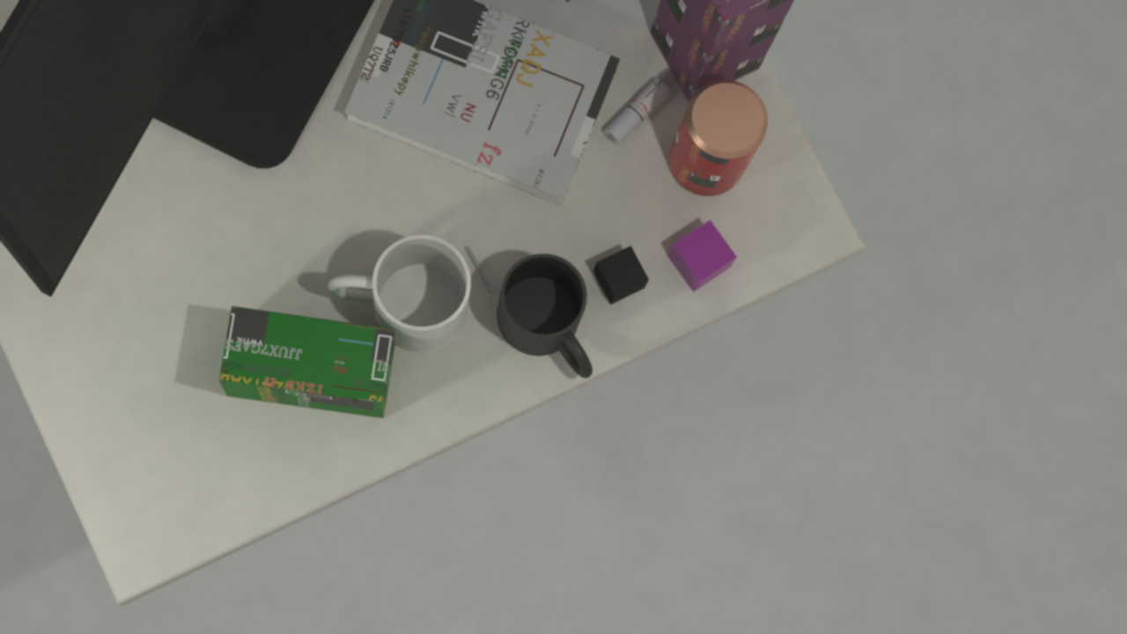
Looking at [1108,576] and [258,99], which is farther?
[1108,576]

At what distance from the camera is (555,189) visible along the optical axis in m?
1.705

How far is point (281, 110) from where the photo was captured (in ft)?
5.626

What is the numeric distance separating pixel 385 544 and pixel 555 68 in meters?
0.860

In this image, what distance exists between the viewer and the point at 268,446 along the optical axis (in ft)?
5.463

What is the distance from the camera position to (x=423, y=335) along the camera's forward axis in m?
1.623

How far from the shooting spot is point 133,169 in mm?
1705

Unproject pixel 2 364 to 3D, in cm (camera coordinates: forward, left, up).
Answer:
(242.1, 66.8, -5.6)

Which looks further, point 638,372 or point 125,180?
point 638,372

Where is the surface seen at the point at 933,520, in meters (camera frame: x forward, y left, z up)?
(2.465, -0.449, -0.247)

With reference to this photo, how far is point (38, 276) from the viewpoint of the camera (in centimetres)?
147.7

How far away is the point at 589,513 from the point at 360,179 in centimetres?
82.5

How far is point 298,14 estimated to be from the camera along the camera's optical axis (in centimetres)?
173.3

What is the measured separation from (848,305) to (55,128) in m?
1.356

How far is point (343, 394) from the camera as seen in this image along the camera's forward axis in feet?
5.259

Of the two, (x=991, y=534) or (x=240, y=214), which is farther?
(x=991, y=534)

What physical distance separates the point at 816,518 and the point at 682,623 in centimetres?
20.8

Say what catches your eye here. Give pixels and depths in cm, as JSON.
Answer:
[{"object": "can", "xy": [718, 137], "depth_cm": 162.1}, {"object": "box", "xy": [307, 362], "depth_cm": 160.6}]
